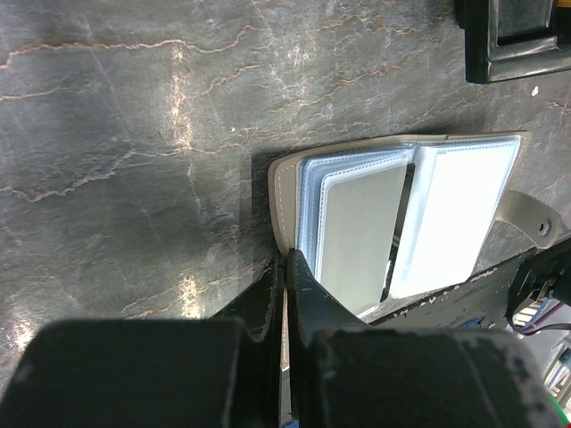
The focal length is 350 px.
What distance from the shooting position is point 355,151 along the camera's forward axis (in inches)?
5.84

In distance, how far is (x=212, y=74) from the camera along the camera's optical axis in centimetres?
11.0

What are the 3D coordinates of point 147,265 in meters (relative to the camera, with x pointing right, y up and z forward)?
(-0.052, -0.018, 0.126)

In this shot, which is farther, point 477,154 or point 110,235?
point 477,154

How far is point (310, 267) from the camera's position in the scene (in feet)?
0.509

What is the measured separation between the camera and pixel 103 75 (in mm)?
94

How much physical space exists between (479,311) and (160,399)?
37.6 cm

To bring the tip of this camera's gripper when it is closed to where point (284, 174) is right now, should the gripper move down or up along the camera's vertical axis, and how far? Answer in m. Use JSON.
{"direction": "up", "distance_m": 0.035}

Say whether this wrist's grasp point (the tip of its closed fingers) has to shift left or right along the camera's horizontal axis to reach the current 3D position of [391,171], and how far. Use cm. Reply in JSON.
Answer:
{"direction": "right", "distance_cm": 4.7}

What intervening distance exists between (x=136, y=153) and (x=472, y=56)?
0.403ft

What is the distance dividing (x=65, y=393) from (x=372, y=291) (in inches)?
6.83

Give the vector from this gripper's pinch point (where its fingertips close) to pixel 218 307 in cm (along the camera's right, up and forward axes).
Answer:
(-3.0, -2.1, 0.4)

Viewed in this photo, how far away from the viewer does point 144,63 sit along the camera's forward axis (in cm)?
9.8

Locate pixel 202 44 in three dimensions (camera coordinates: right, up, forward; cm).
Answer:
(-2.7, 5.1, 10.4)

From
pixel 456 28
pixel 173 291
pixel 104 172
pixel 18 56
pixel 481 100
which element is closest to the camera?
pixel 18 56

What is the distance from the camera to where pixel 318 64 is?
12.8cm

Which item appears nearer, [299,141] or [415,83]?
[299,141]

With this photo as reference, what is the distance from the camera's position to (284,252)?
14.7 cm

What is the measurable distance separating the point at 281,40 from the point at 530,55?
0.087m

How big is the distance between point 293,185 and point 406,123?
0.072m

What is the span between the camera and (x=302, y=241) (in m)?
0.147

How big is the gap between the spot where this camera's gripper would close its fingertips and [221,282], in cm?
2.9

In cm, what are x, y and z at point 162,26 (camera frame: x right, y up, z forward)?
(-3.6, 5.3, 9.7)

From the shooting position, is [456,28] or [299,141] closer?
[299,141]

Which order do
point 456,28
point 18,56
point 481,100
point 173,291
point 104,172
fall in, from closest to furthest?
point 18,56, point 104,172, point 173,291, point 456,28, point 481,100

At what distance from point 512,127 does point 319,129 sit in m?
0.160

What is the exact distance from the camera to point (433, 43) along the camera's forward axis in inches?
6.11
